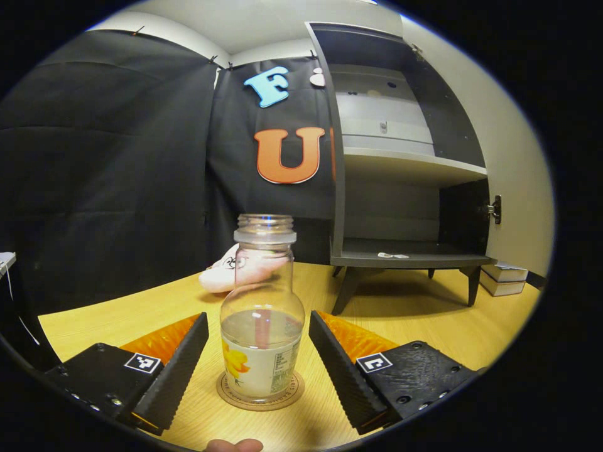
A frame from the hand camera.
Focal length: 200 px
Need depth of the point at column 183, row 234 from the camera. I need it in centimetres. 70.8 cm or so.
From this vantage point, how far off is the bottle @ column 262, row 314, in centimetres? Its depth is about 10.1 cm.
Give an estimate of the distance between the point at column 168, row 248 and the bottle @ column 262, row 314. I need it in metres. My estimate is 0.739 m.
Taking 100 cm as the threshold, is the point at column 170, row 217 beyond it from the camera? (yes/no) No.
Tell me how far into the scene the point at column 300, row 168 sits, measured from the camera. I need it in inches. I'd say 28.7 in.
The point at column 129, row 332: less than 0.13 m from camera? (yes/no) No.
